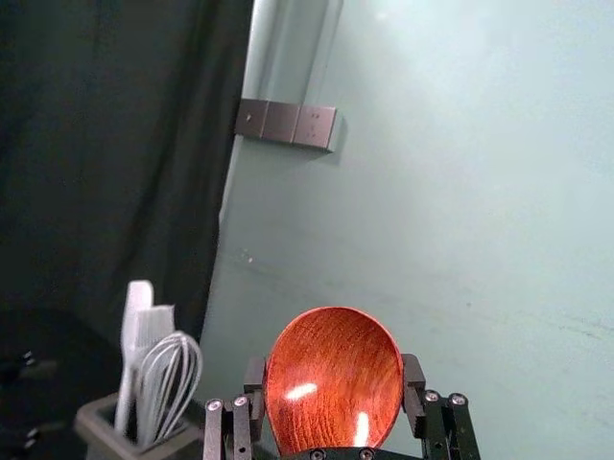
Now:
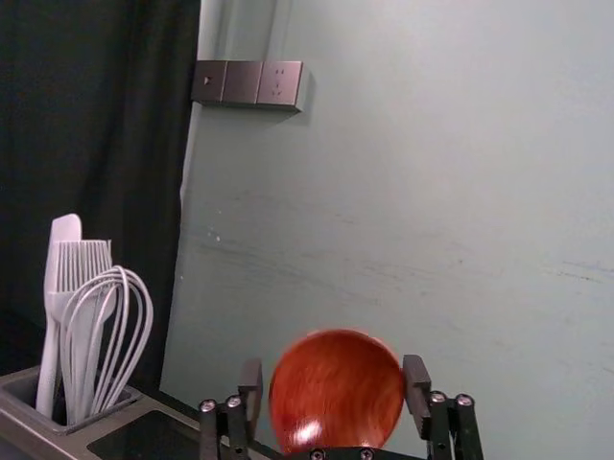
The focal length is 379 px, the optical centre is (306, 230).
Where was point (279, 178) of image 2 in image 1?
[309, 211]
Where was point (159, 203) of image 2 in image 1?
[200, 224]
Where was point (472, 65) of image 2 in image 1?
[492, 124]
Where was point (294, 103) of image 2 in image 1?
[326, 145]
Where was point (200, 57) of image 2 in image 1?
[244, 95]
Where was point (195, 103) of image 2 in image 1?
[237, 136]
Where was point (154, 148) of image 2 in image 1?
[199, 175]
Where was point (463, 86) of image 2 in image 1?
[483, 143]
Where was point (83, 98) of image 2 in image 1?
[142, 133]
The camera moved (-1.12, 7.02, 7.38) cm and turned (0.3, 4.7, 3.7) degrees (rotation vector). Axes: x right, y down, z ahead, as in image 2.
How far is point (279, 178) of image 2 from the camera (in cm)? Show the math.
Same point in image 1: (309, 211)
Lens distortion: small
With the camera's turn undone = (309, 211) rotated by (-0.3, -4.7, -3.7) degrees = (277, 214)
Shift in y = 214 - 178 = 36 px
Pixels from centre = 214 - 230 = -16 px
Depth = (focal length × move down - pixels from centre × move ahead) / shift = (379 × 7.02 - (-16) × 7.38) / 36 = (2660.58 - (-118.08)) / 36 = 2778.66 / 36 = 77.2 cm
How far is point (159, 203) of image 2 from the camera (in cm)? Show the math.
Same point in image 1: (200, 224)
Lens distortion: small
With the camera's turn undone = (200, 224) rotated by (-0.3, -4.7, -3.7) degrees = (166, 234)
Shift in y = 234 - 203 = 31 px
Pixels from centre = 234 - 230 = 4 px
Depth = (focal length × move down - pixels from centre × move ahead) / shift = (379 × 7.02 - 4 × 7.38) / 31 = (2660.58 - 29.52) / 31 = 2631.06 / 31 = 84.9 cm
